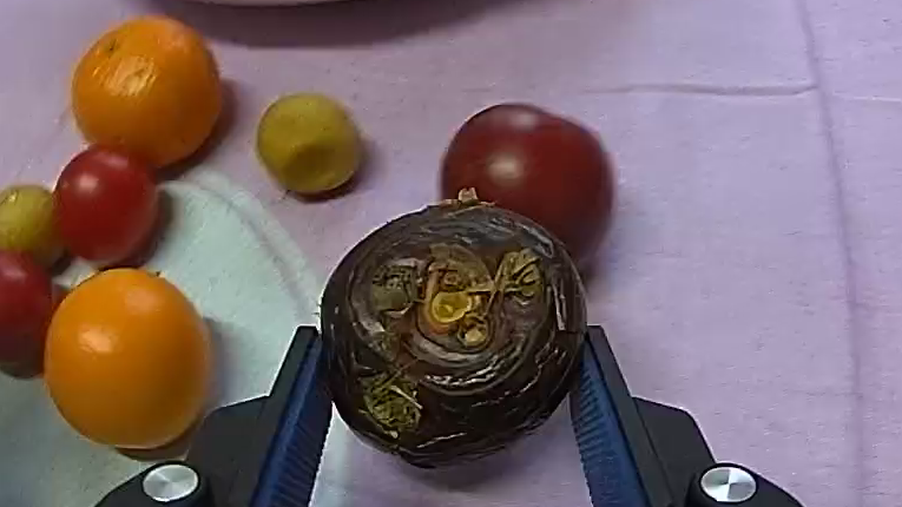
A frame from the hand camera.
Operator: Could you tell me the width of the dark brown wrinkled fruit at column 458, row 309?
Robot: 4.1 centimetres
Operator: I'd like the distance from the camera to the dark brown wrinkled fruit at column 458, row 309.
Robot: 10.8 centimetres
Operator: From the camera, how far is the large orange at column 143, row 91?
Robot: 18.4 centimetres
